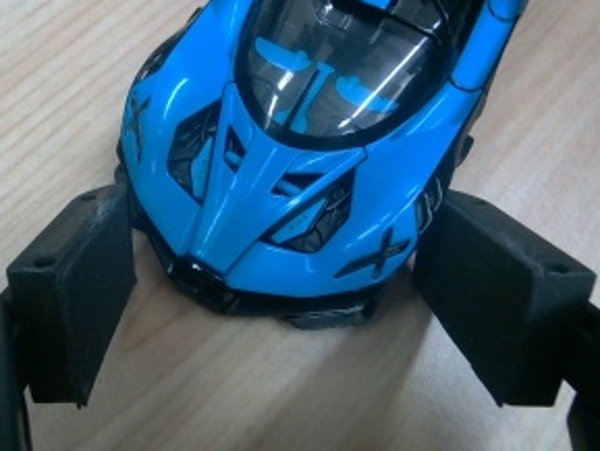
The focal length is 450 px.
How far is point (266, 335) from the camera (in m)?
0.10
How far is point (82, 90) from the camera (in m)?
0.12
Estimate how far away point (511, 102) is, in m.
0.12
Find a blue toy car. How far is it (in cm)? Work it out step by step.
Location: (304, 109)
Endpoints: (172, 36), (456, 164)
Size in pixels = sqrt((456 - 172)^2 + (164 - 36)^2) = 312 px
True size: about 5.9 cm
Depth = focal length * true size / size in pixels = 450 * 5.9 / 312 = 8.5 cm
